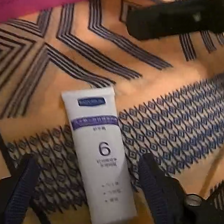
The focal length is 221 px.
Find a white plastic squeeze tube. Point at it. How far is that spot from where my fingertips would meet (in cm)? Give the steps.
Where the fingertips would meet: at (88, 159), depth ≈ 13.1 cm
White plastic squeeze tube: at (101, 156), depth ≈ 11.9 cm
Ahead = object depth - fingertip depth = 11.9 - 13.1 = -1.2 cm
Right of the fingertips ≈ 0.7 cm
Down from the fingertips ≈ -0.4 cm
Distance = sqrt(ahead^2 + right^2 + down^2) = sqrt((-1.2)^2 + 0.7^2 + (-0.4)^2) = 1.4 cm
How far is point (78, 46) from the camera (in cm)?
18.8
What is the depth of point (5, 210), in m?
0.07
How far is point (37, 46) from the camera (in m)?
0.19
